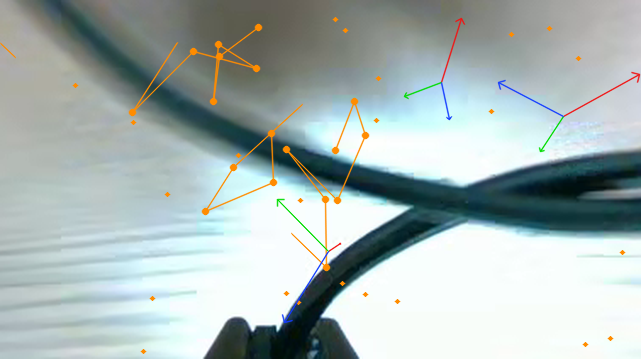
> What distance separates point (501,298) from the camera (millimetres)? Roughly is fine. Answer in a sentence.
From where the picture was taken, point (501,298) is about 152 millimetres away.
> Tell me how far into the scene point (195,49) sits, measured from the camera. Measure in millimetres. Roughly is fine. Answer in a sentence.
By my estimate, point (195,49) is 130 millimetres from the camera.
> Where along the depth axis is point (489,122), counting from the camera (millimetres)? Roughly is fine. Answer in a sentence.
The depth of point (489,122) is 135 millimetres.
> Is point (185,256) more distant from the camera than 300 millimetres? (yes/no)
no
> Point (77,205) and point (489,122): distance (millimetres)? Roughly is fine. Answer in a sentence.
The real-world distance between point (77,205) and point (489,122) is approximately 108 millimetres.
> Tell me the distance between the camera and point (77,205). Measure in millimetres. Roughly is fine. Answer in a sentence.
In this image, the depth of point (77,205) is roughly 145 millimetres.
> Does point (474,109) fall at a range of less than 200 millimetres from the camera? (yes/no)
yes
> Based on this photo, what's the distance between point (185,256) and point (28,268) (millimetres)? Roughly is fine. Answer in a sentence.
Measured point to point, point (185,256) and point (28,268) are 47 millimetres apart.
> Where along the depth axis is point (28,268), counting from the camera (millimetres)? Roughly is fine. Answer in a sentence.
Point (28,268) is at a depth of 152 millimetres.
